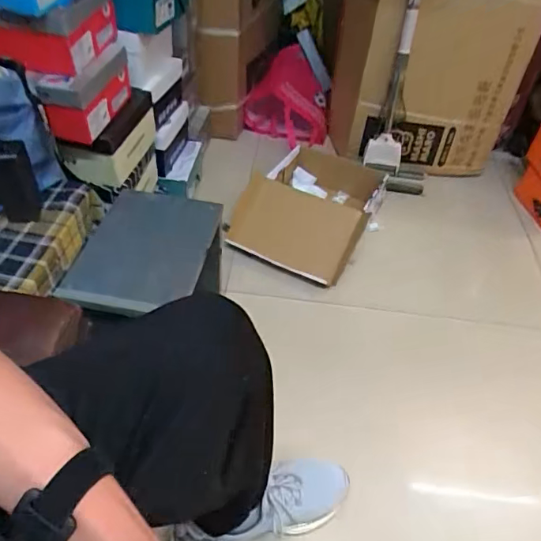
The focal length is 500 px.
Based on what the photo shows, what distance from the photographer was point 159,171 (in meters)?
1.317

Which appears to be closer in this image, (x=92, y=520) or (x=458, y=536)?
(x=92, y=520)

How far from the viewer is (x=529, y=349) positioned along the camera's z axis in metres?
1.028

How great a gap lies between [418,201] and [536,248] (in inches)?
12.90

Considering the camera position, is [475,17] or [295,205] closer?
[475,17]

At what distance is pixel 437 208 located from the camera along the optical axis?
4.714ft

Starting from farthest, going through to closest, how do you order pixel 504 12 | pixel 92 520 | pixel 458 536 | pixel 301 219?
1. pixel 301 219
2. pixel 504 12
3. pixel 458 536
4. pixel 92 520

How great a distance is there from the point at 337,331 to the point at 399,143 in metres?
0.576

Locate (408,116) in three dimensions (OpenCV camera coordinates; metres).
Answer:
(0.375, -0.419, 1.350)

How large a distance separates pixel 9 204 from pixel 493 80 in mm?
1124

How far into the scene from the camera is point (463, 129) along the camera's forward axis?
1.362m

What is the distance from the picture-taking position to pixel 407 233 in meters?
1.449

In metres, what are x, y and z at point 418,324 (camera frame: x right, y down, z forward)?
(0.330, 0.120, 1.124)

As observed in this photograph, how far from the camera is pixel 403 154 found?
56.77 inches

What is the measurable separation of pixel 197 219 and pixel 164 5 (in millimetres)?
462

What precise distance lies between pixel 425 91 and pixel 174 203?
2.378 feet

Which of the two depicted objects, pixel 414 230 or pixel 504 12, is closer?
pixel 504 12

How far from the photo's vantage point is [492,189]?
140.7cm

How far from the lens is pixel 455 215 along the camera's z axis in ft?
4.667

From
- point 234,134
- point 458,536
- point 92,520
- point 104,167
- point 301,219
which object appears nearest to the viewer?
point 92,520

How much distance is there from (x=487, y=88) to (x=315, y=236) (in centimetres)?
56.9

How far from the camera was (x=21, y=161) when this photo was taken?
0.797 metres

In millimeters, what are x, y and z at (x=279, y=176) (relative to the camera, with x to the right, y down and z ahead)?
(23, -257, 1348)
